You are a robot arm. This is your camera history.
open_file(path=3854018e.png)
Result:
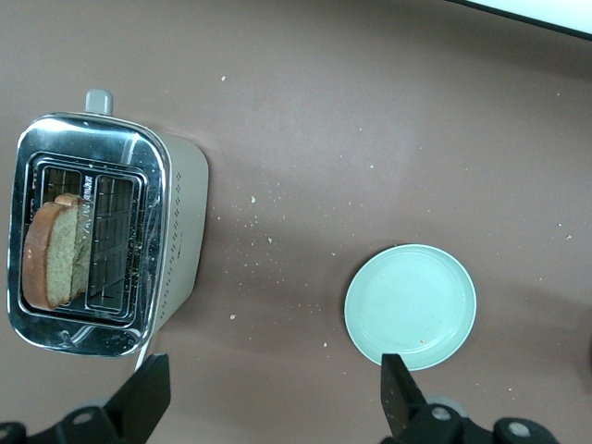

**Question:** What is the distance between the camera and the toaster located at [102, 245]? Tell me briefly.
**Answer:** Estimated at 37.3 cm.

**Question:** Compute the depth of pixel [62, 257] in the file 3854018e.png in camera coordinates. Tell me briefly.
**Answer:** It's roughly 32.9 cm from the lens.

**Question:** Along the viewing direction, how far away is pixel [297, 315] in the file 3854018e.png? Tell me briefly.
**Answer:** The camera is 55.8 cm from pixel [297, 315] in the file 3854018e.png.

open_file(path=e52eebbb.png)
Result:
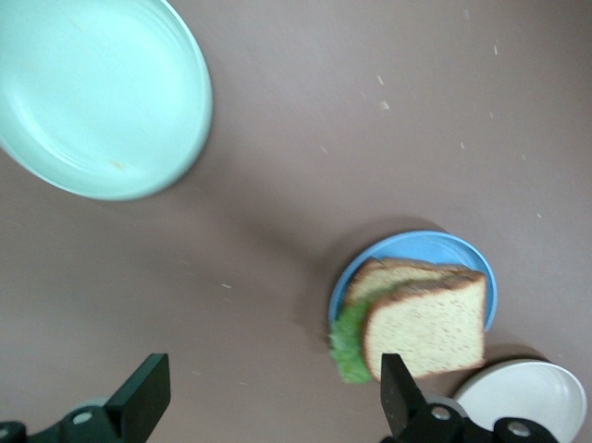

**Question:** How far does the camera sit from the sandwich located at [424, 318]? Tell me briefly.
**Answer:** I'd say 38.9 cm.

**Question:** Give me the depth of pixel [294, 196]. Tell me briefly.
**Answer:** Around 38.2 cm.

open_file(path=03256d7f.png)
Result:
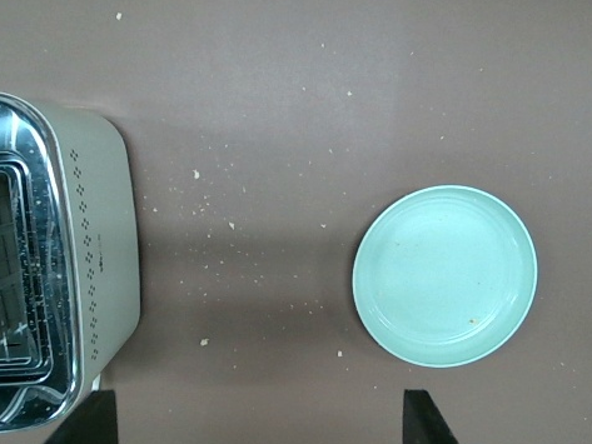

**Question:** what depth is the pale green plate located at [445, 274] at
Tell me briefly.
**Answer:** Estimated at 53.4 cm.

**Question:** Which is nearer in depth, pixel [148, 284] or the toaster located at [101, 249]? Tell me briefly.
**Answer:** Looks like the toaster located at [101, 249].

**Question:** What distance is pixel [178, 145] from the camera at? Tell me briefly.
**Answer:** Around 50.6 cm.

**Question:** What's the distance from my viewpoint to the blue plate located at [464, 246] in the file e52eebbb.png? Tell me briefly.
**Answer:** 40.9 cm or so.

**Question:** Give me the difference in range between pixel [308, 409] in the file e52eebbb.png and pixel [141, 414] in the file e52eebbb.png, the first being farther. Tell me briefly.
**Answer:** That's about 35.9 cm.

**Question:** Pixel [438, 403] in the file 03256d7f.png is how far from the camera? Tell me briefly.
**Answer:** Close to 56.1 cm.

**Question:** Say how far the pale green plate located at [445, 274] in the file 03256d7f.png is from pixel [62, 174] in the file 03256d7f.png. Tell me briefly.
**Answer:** Around 39.2 cm.

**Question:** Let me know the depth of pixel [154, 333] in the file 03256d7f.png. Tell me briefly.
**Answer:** Around 53.3 cm.

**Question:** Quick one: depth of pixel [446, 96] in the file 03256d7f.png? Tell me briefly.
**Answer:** About 51.2 cm.

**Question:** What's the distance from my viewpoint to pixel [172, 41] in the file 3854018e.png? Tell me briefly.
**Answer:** I'd estimate 50.0 cm.

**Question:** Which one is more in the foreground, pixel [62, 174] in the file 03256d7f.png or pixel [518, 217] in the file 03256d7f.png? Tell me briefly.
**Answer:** That's pixel [62, 174] in the file 03256d7f.png.

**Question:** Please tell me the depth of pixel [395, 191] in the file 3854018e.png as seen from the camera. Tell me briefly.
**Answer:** Roughly 53.4 cm.

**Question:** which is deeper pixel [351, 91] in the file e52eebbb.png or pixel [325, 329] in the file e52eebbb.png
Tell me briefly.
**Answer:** Pixel [325, 329] in the file e52eebbb.png is the farther one.

